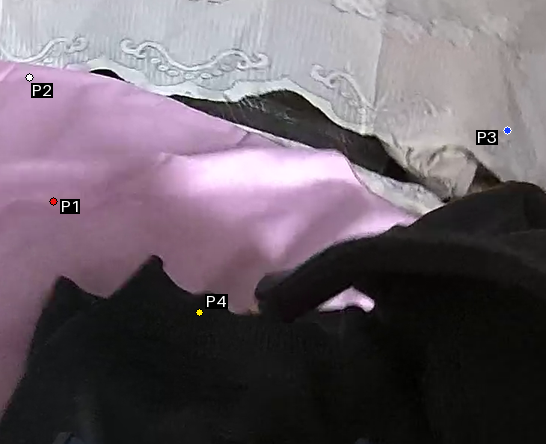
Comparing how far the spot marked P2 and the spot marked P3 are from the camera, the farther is the spot marked P3.
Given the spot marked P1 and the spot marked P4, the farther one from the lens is the spot marked P1.
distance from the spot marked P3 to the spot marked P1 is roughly 19.2 inches
